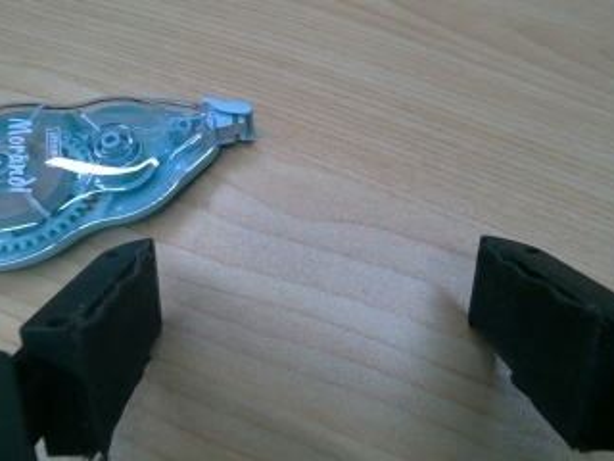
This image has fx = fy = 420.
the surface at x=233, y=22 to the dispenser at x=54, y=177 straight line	9.4 cm
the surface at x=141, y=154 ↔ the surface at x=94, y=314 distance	6.4 cm
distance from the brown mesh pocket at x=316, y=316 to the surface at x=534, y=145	No brown mesh pocket in this image
